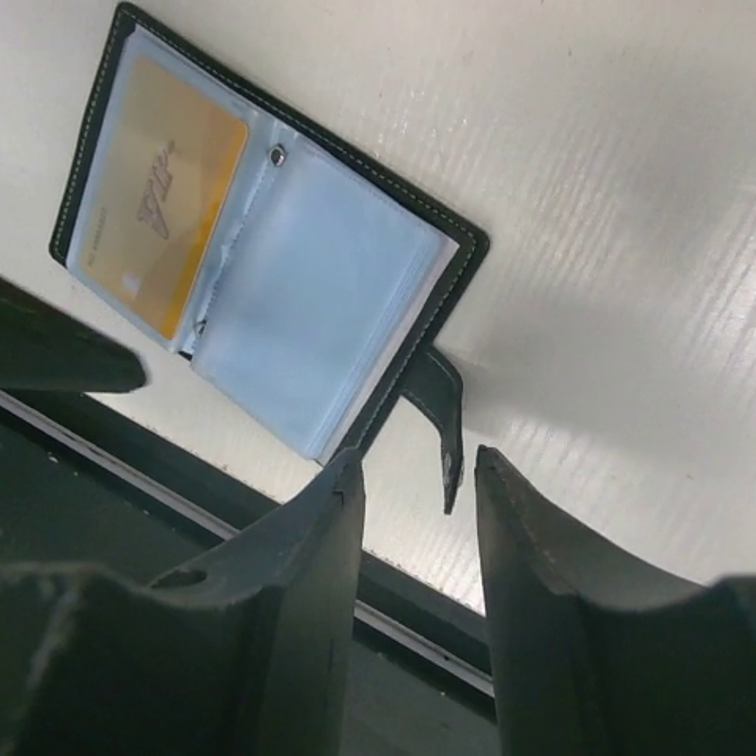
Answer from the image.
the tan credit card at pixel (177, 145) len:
82 mm
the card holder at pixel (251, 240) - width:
98 mm
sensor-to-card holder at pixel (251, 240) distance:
207 mm
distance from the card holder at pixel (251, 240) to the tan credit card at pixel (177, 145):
42 mm
